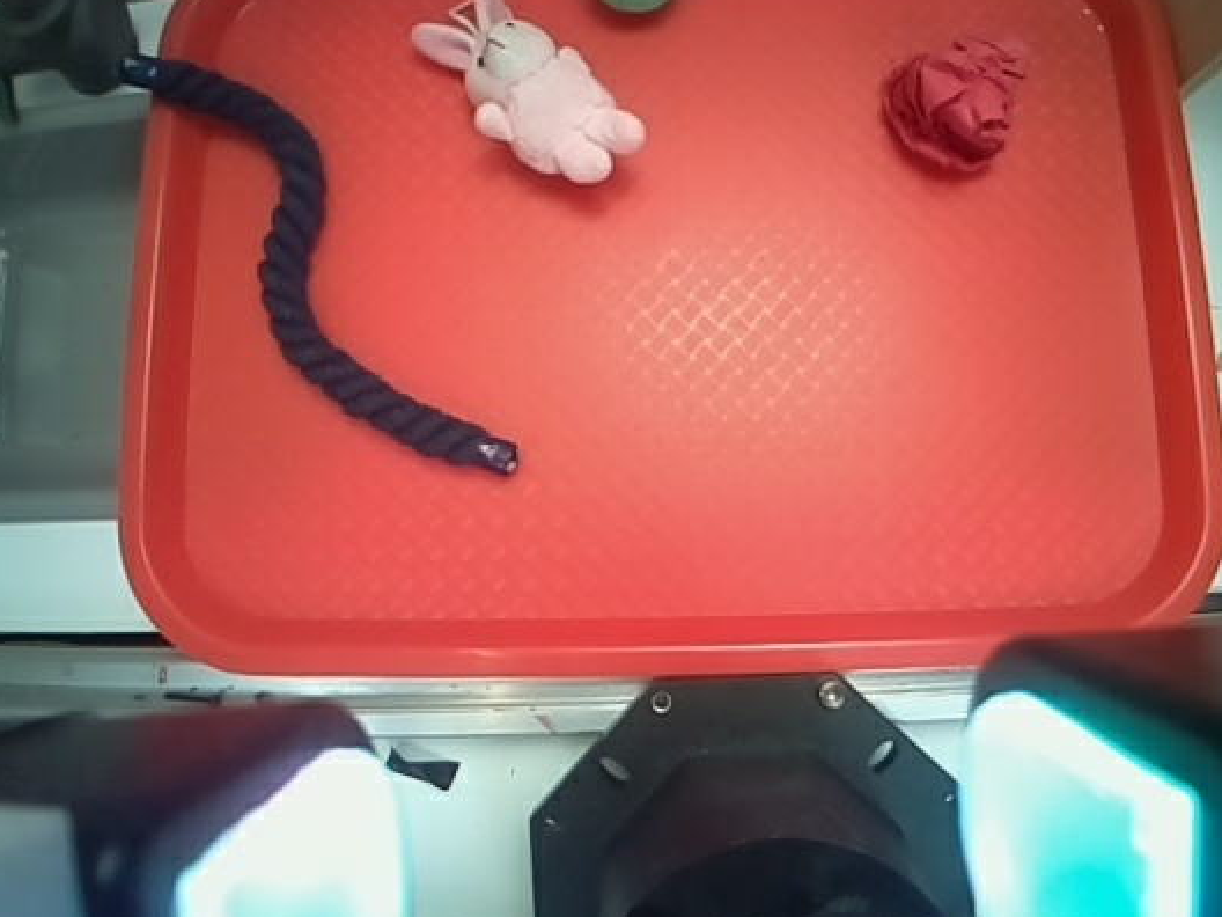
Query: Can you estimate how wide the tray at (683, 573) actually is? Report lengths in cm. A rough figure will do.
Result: 25 cm
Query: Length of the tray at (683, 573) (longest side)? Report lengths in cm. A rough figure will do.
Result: 40 cm
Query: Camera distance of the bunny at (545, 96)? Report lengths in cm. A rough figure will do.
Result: 26 cm
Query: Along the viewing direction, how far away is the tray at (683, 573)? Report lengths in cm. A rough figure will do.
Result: 28 cm
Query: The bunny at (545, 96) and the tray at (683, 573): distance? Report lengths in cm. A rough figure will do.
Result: 18 cm
